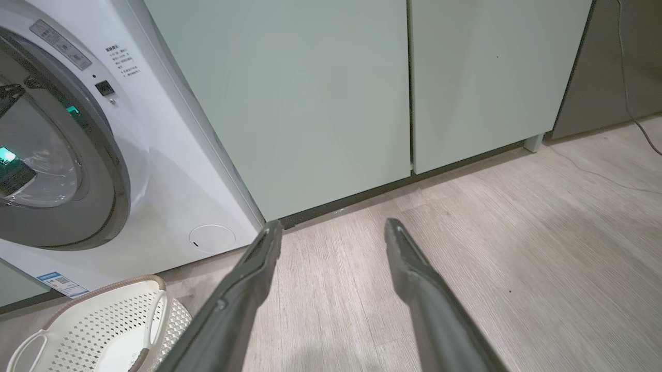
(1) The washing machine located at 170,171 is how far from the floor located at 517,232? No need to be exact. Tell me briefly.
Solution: Straight line: 0.80 metres.
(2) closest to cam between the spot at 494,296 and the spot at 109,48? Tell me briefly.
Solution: Looks like the spot at 109,48.
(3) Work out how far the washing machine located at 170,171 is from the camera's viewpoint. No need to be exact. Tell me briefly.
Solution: 0.53 metres or so.
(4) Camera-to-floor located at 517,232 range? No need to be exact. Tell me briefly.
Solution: Looks like 0.59 metres.
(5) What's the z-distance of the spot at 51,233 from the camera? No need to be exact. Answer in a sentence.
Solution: It's roughly 0.51 metres from the lens.
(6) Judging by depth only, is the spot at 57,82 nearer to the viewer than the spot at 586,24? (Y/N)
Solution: Y
